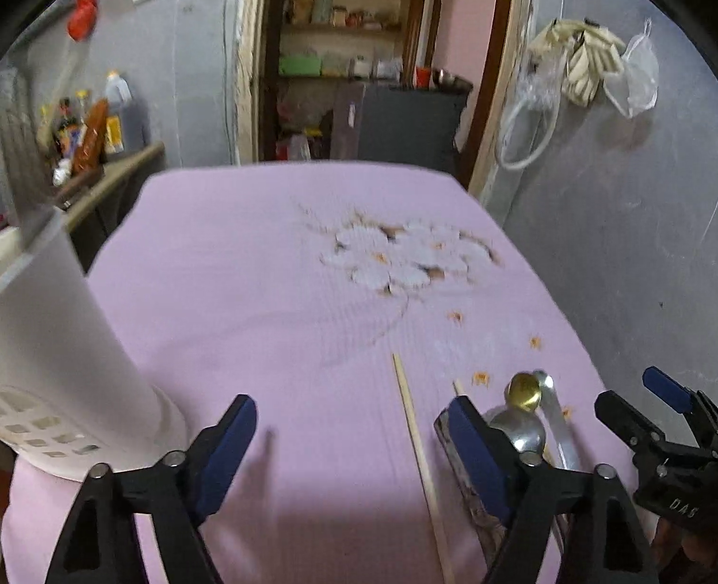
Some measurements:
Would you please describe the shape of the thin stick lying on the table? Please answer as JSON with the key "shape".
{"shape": "long, thin and straight"}

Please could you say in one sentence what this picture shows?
A gripper with dark blue pads is held over a table with a pink cloth, where some cutlery and a white perforated container stand in a room with grey walls.

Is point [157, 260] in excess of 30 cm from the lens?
nope

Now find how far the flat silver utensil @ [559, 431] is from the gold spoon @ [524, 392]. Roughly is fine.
4 cm

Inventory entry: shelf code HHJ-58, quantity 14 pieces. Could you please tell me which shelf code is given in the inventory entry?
Shelf code HHJ-58.

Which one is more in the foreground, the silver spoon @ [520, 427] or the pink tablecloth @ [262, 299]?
the silver spoon

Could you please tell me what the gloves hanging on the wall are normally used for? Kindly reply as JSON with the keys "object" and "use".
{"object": "gloves", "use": "protecting the hands while working"}

